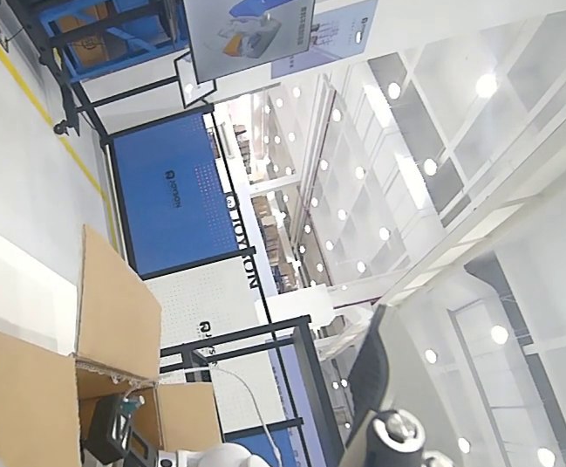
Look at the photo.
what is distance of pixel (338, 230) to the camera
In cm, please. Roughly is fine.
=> 670 centimetres.
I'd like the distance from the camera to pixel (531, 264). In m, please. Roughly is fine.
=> 5.35 metres.
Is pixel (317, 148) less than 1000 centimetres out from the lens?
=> Yep.
